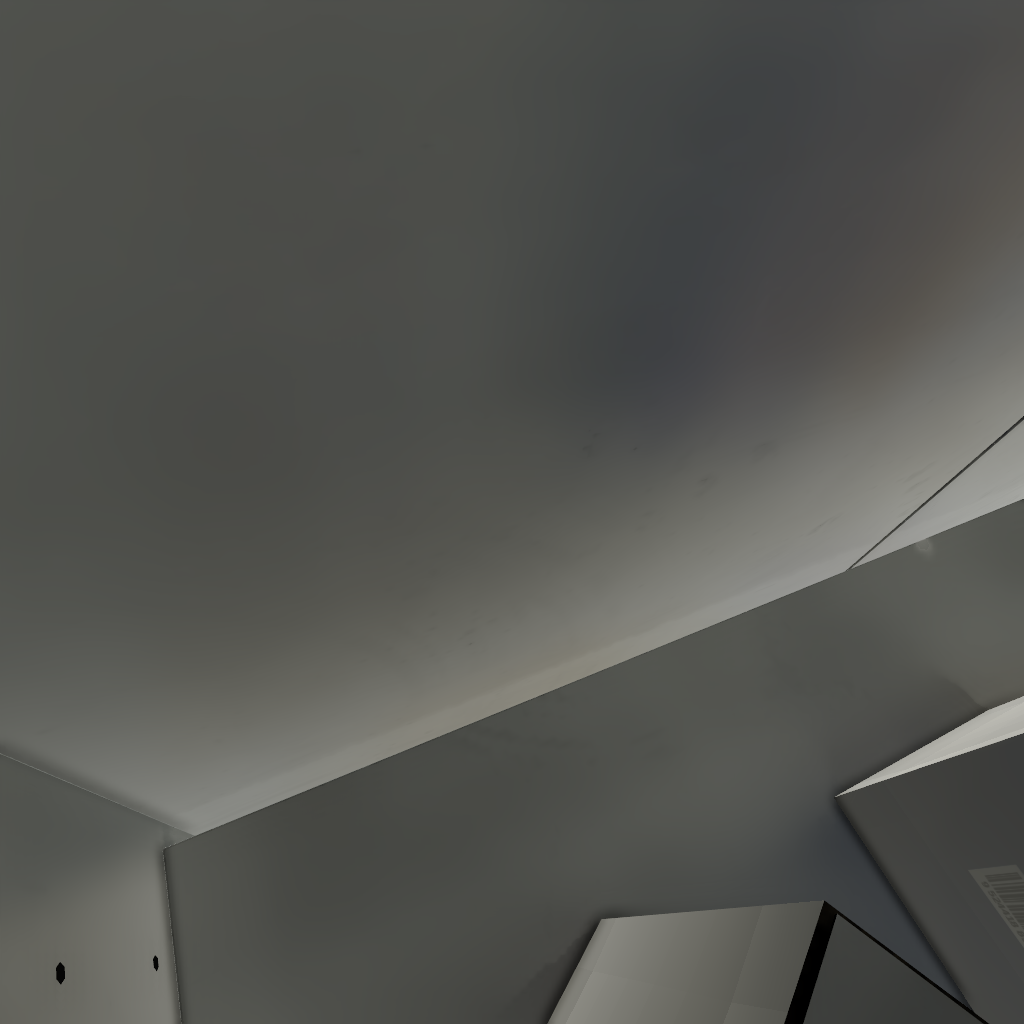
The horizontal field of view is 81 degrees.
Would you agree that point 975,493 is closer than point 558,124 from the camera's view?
No

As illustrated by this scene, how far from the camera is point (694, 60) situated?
85 millimetres

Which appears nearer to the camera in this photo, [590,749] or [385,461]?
[385,461]

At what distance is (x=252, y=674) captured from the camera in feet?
0.586

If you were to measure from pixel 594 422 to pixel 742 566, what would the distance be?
0.624ft

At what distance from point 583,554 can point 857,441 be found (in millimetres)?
117

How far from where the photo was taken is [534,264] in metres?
0.101

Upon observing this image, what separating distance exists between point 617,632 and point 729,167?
237mm

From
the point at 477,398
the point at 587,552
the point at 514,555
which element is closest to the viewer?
the point at 477,398

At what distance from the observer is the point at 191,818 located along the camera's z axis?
0.864ft

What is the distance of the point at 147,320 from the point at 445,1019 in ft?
0.806

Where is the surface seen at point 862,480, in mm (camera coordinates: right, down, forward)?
(158, -14, 271)

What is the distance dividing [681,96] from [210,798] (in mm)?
288

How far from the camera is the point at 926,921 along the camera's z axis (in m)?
0.242

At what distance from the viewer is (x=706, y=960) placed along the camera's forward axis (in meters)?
0.131

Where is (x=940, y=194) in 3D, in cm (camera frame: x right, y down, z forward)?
(9.4, -6.9, 13.1)

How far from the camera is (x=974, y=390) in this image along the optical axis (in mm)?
237

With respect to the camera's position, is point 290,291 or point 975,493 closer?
point 290,291

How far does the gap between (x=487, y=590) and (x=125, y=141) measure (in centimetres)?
15.3

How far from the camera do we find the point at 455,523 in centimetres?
15.7

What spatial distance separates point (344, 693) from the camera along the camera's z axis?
8.67 inches

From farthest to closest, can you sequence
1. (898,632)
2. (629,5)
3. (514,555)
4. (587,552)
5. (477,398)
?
(898,632)
(587,552)
(514,555)
(477,398)
(629,5)

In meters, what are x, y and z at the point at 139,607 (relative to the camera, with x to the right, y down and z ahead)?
(-0.082, 0.021, 0.131)
